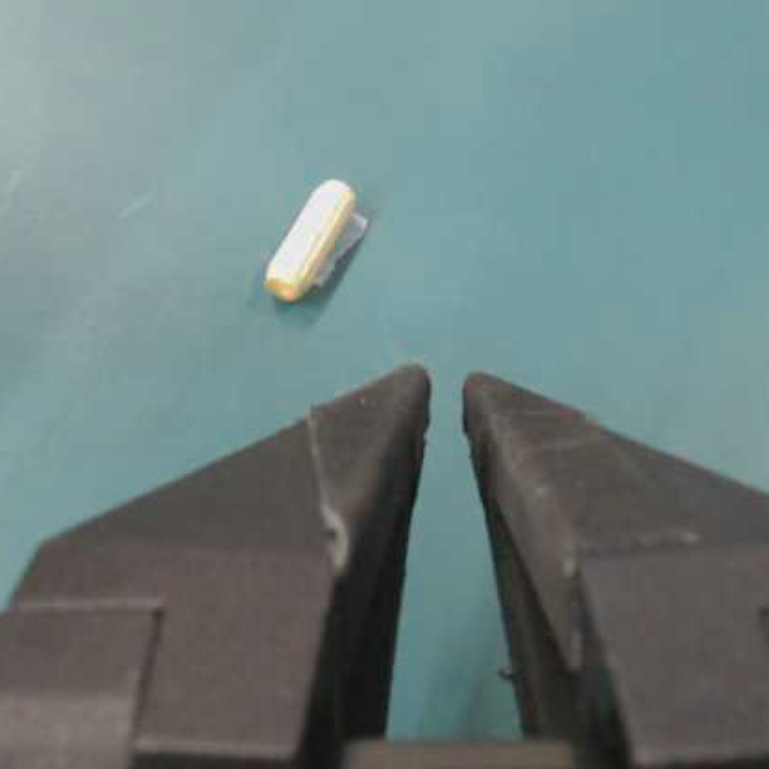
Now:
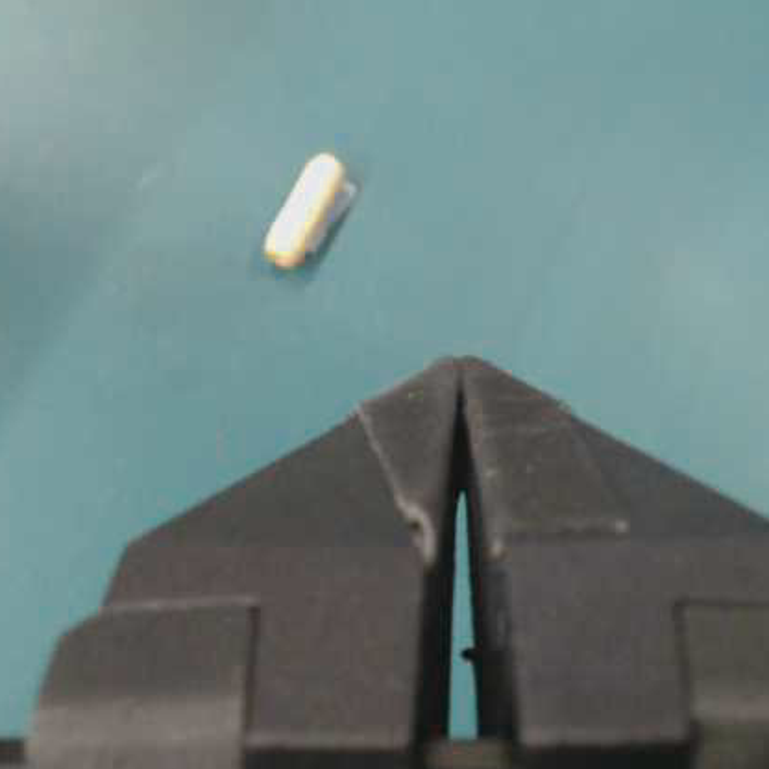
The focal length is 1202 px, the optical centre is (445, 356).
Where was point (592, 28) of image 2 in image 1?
[618, 64]
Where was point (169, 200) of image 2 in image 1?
[158, 230]
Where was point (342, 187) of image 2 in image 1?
[353, 217]
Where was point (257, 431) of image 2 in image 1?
hidden
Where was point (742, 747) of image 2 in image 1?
on the gripper
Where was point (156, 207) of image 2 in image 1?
[143, 238]
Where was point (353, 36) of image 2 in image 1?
[362, 68]
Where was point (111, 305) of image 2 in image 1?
[89, 341]
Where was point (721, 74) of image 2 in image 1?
[760, 110]
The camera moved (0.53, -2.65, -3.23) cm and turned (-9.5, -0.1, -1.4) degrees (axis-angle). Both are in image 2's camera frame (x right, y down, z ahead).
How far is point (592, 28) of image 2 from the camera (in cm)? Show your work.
Same point in image 1: (618, 64)
Lens distortion: small
Corrected for the turn = (618, 64) rotated by (9.5, 0.1, 1.4) degrees = (640, -153)
Disparity in y = -153 - 28 = -181 px
Pixels from centre = -153 - 356 = -509 px
Depth = (focal length * move down - pixels from centre * move ahead) / disparity = (1202 * (-2.65) - (-509) * (-3.23)) / (-181) = (-3185.3 - 1644.07) / (-181) = -4829.37 / (-181) = 26.7 cm
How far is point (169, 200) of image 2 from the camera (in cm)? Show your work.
Same point in image 1: (158, 230)
Lens distortion: small
Corrected for the turn = (158, 230) rotated by (9.5, 0.1, 1.4) degrees = (157, 16)
Disparity in y = 16 - 200 = -184 px
Pixels from centre = 16 - 356 = -340 px
Depth = (focal length * move down - pixels from centre * move ahead) / disparity = (1202 * (-2.65) - (-340) * (-3.23)) / (-184) = (-3185.3 - 1098.2) / (-184) = -4283.5 / (-184) = 23.3 cm
